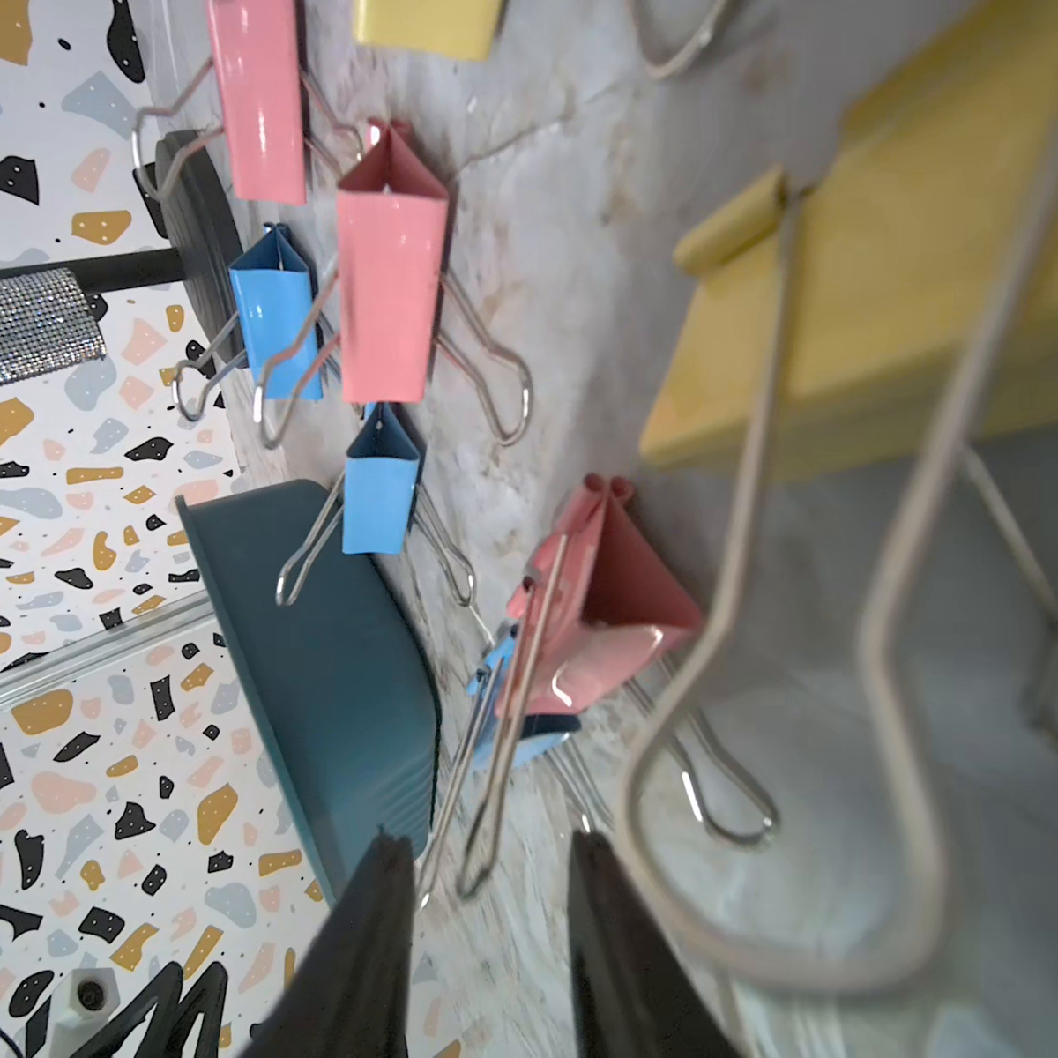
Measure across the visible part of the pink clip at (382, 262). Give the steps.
Physical span ≈ 2.0 cm
Endpoints: (339, 262), (441, 262)
Apparent span = 441 − 339 = 102 px
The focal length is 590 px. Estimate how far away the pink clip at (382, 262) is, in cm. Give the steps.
Depth = focal length × physical span / apparent span = 590 × 2.0 / 102 = 11.6 cm
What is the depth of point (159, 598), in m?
0.809
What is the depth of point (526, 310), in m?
0.107
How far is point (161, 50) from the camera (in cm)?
30.4
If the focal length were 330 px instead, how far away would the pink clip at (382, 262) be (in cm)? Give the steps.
Depth = focal length × physical span / apparent span = 330 × 2.0 / 102 = 6.5 cm
